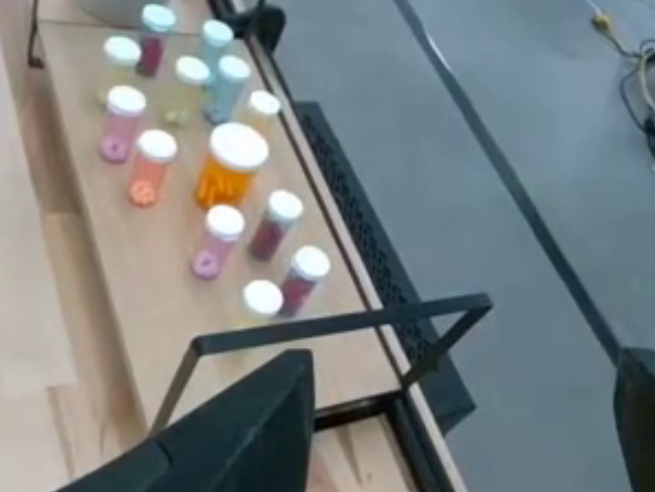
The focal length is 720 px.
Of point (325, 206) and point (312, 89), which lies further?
point (312, 89)

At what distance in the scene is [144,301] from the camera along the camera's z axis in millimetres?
526

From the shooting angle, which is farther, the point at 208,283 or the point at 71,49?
the point at 71,49

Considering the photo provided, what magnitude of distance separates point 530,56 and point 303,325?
3048 mm

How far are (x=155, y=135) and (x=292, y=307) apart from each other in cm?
16.2

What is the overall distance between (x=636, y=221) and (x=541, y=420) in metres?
1.176

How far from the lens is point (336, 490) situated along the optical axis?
0.541m

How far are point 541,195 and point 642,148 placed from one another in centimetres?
84.1

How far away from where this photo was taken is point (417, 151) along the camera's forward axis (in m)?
2.406

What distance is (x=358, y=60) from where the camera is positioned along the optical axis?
8.574ft

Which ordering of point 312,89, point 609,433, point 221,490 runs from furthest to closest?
point 312,89 > point 609,433 > point 221,490

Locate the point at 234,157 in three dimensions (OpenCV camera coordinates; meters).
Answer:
(-0.068, -0.066, 0.552)

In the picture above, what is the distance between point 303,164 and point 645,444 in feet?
2.062

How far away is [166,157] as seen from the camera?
21.22 inches

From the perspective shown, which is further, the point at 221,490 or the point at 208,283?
the point at 208,283

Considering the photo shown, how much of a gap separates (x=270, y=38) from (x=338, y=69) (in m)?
1.734

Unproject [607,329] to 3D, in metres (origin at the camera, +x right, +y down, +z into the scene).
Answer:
(0.884, 0.265, 2.179)

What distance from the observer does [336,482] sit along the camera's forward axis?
0.545 metres

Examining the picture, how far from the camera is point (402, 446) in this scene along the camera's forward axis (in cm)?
58.4

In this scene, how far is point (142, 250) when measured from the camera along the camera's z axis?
55.2 cm

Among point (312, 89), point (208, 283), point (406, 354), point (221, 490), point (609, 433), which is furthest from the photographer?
point (312, 89)

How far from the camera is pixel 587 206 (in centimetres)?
258.4

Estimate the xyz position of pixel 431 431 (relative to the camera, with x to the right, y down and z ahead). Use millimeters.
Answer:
(87, 154, 588)
